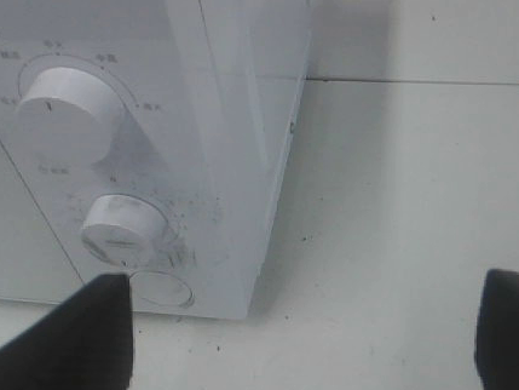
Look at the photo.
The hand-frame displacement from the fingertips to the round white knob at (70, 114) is 3 inches left, 0 inches up and 5 inches forward.
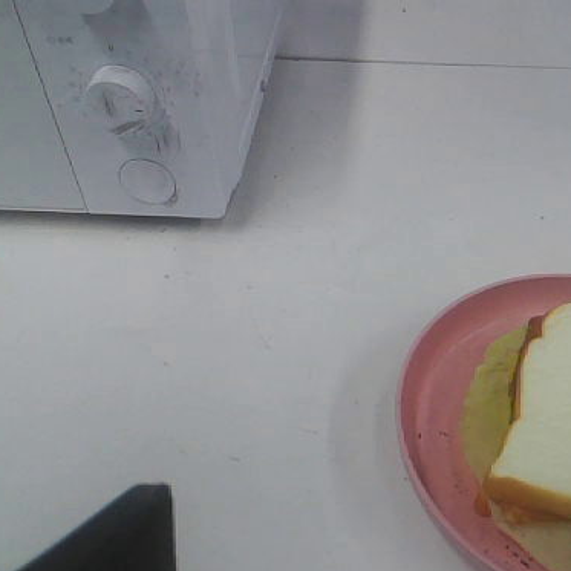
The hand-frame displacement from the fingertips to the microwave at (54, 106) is 8 inches left, 1 inch up and 15 inches forward.
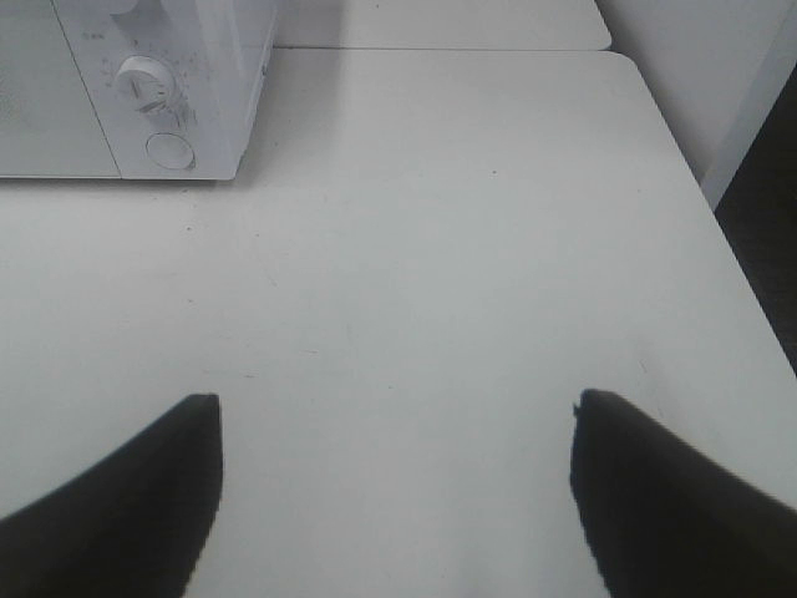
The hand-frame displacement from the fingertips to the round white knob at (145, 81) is 7 inches left, 2 inches up and 14 inches forward.
